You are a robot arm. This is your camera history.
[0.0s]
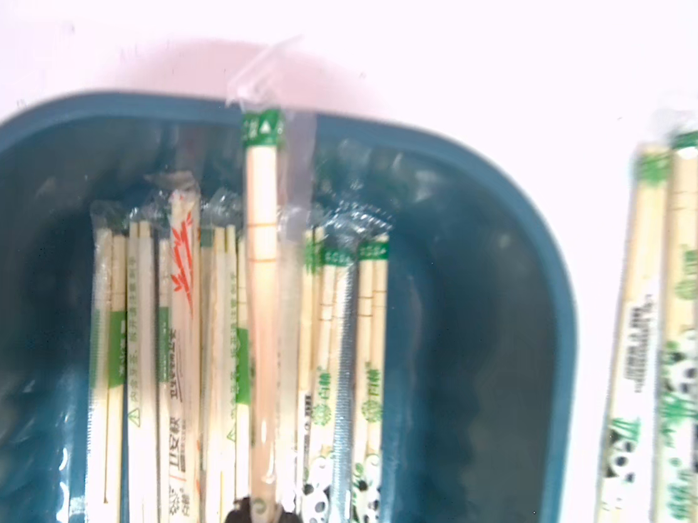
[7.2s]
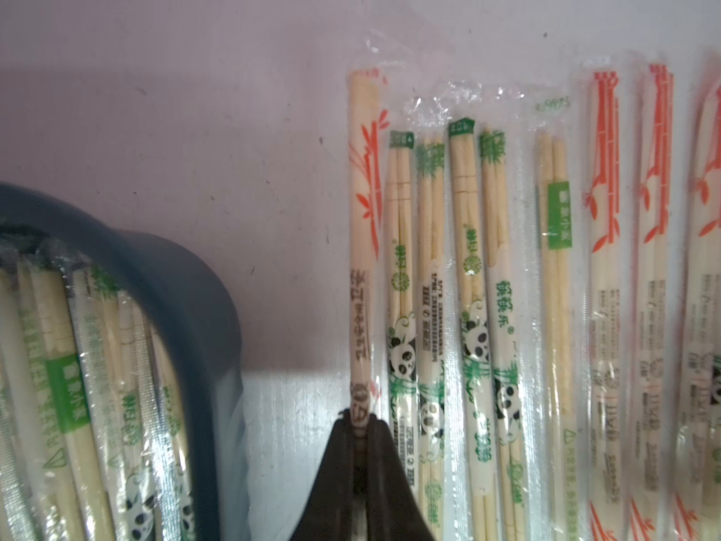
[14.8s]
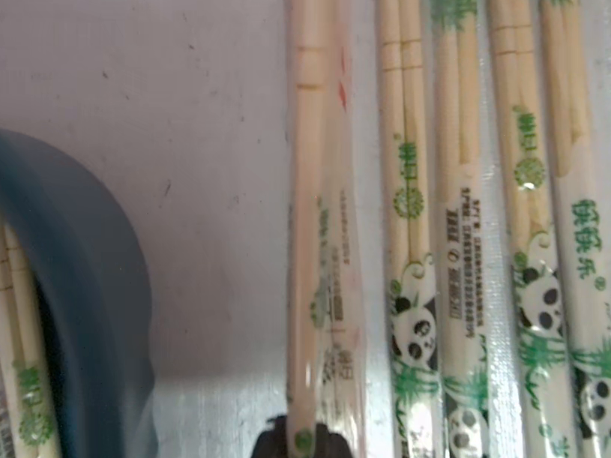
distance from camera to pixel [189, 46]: 12.2 centimeters
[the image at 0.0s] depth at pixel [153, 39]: 15.4 centimeters
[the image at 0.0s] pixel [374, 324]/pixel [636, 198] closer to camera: Pixel [374, 324]
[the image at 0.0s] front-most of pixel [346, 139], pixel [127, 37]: Pixel [346, 139]
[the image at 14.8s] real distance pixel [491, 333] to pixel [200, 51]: 10.0 centimeters
